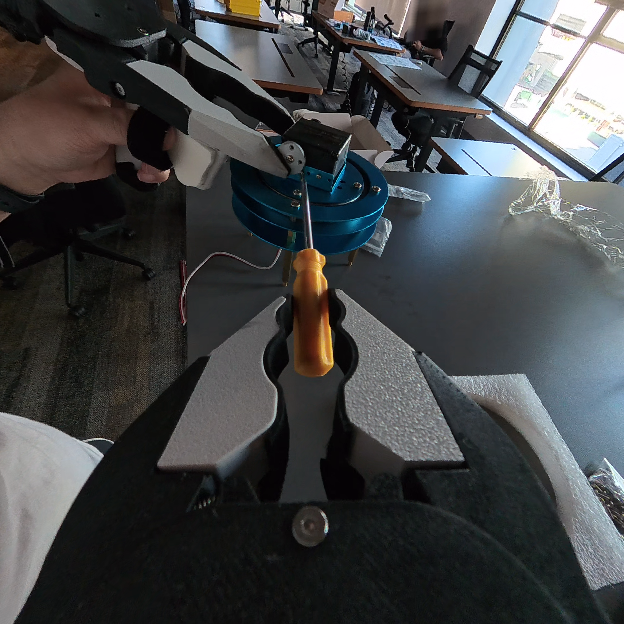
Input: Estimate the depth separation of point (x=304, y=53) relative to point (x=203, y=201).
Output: About 482.8 cm.
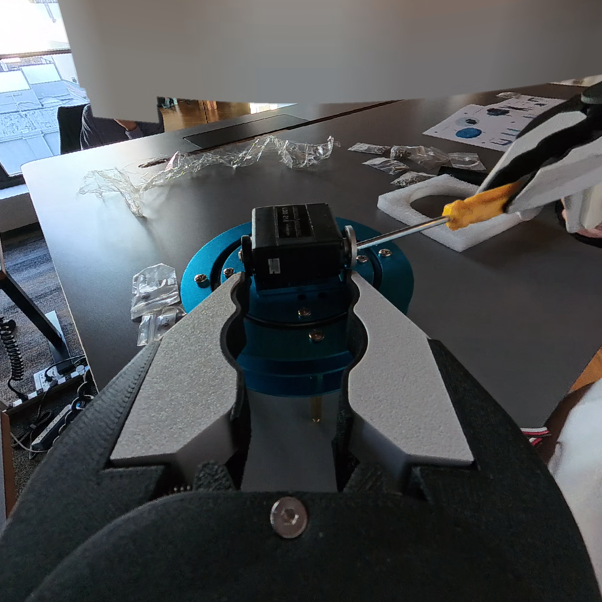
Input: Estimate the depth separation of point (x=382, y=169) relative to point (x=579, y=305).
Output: About 21.2 cm.
